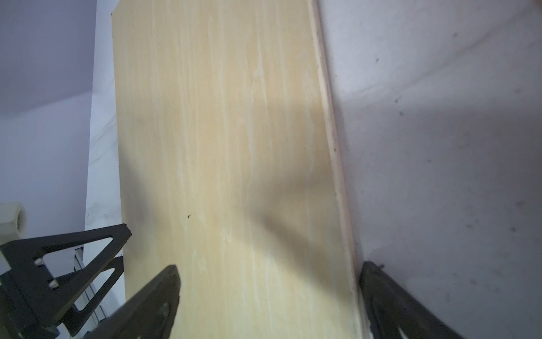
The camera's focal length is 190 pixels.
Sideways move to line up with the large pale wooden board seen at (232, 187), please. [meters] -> The lateral shift required before the jaws line up with the large pale wooden board seen at (232, 187) is 0.028 meters to the left.
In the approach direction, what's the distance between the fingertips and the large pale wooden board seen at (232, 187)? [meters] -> The axial distance from the jaws to the large pale wooden board seen at (232, 187) is 0.062 meters.
